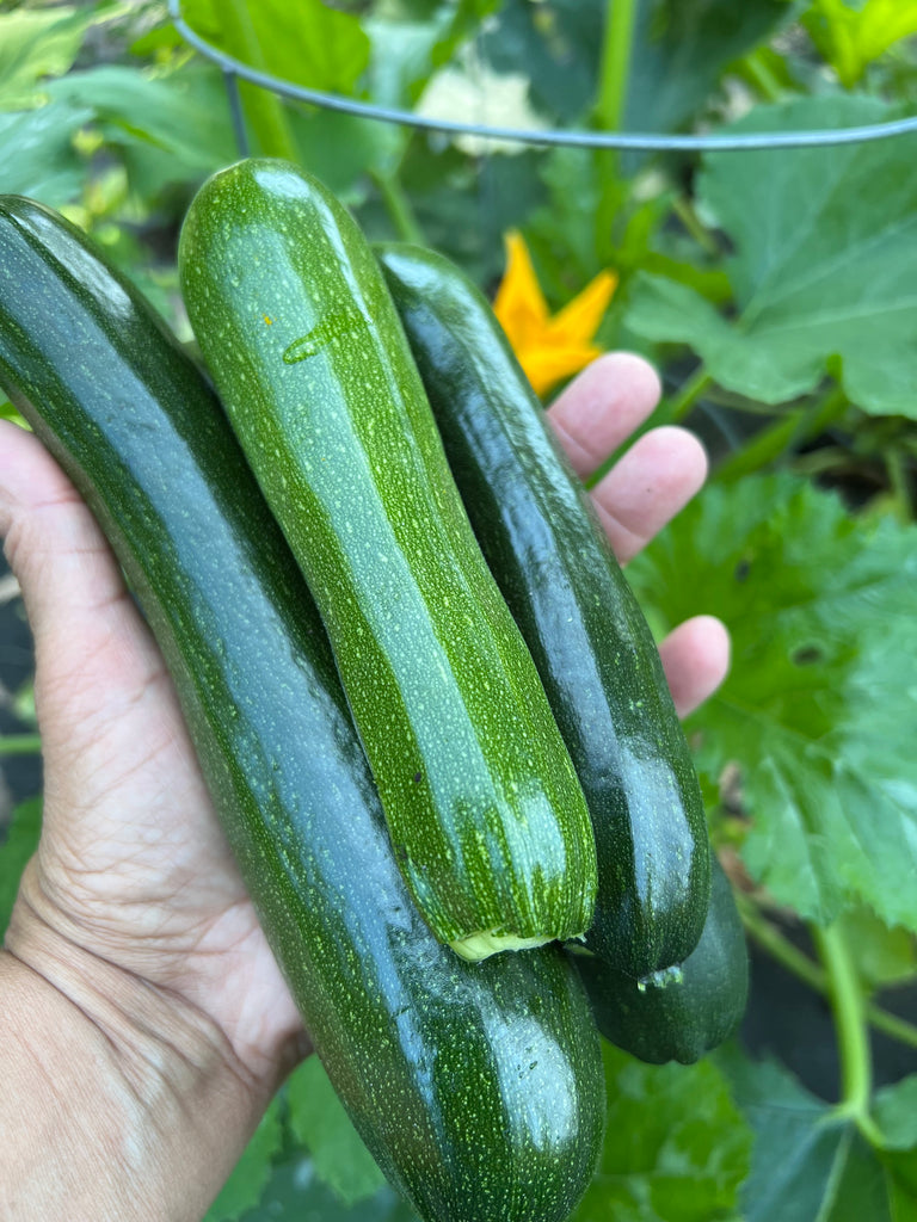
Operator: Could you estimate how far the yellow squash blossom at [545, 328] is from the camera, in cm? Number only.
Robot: 44.2
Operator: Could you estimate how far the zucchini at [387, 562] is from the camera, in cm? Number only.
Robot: 29.1
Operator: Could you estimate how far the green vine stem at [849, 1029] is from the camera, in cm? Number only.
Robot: 42.3
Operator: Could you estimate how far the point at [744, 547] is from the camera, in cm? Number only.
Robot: 41.4
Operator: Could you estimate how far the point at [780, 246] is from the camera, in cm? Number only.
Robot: 44.3
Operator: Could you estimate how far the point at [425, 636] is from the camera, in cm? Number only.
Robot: 28.4
